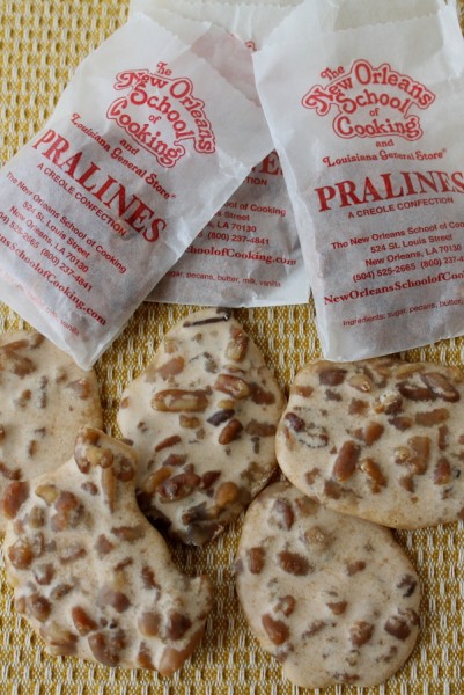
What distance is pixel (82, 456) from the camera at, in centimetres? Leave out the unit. 47.5
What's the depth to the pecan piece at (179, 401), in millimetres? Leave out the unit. 490
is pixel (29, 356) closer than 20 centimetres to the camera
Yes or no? No
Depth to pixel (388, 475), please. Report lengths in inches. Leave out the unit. 18.9
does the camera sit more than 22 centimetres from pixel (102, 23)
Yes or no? Yes
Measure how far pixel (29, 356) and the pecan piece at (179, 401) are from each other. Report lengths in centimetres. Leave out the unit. 6.3
